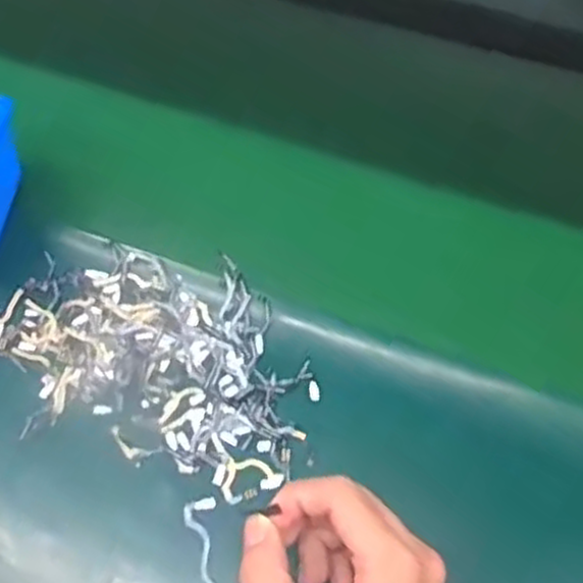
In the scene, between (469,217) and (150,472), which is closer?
(150,472)

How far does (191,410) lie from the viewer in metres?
0.466

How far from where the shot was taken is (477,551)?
17.81 inches

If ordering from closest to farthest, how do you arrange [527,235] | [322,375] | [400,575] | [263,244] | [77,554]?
[400,575], [77,554], [322,375], [527,235], [263,244]

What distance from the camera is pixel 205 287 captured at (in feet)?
1.641

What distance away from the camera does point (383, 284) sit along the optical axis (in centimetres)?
59.1

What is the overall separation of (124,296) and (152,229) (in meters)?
0.114

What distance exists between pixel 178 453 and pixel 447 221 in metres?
0.265

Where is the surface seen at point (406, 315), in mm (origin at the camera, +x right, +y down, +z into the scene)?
(86, 17, 583)

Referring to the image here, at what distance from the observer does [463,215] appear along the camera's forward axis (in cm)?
57.4

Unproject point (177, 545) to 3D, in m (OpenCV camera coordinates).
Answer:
(-0.063, 0.139, 0.436)

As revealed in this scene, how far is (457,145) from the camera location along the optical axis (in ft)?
1.901

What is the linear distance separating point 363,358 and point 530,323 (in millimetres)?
140

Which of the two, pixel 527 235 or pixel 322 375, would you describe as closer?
pixel 322 375

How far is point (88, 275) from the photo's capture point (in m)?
0.501

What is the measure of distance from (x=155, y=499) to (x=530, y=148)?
0.355m

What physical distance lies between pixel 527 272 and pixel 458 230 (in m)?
0.058

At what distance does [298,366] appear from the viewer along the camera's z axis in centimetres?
48.2

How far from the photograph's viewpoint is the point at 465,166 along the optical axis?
57.5 cm

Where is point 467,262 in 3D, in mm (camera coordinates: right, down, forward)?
(129, -22, 570)

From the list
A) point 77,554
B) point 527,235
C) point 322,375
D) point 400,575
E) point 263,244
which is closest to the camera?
point 400,575

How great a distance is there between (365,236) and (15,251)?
0.261 metres

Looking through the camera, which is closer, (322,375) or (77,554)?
(77,554)
